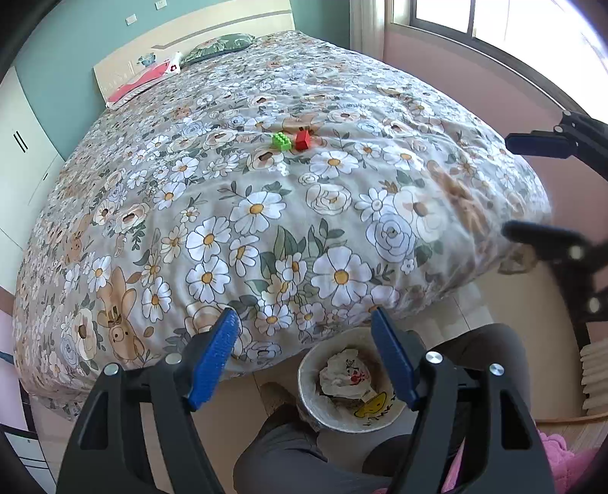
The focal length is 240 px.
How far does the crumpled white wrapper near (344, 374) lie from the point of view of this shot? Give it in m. Around 0.570 m
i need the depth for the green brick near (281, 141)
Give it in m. Around 0.398 m
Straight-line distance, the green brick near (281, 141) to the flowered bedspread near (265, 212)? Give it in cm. Around 16.6 cm
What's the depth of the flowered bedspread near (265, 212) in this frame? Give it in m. Around 0.321 m
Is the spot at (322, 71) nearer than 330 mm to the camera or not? No
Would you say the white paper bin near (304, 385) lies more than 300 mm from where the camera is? Yes
